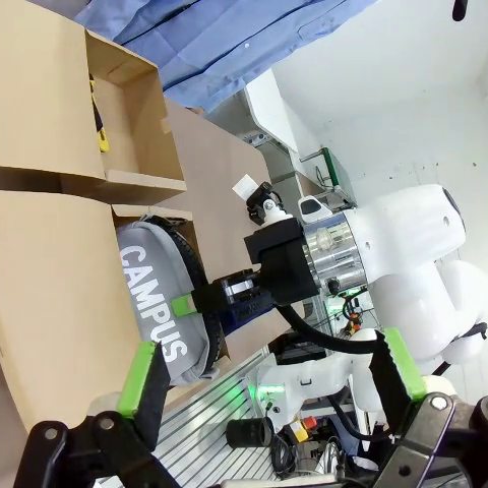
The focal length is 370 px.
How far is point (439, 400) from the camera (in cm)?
9.1
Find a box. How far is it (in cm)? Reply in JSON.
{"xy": [32, 58], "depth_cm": 31.7}
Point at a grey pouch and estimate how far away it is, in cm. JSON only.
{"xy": [156, 268], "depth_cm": 44.6}
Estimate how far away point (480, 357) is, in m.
2.85
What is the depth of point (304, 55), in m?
2.49
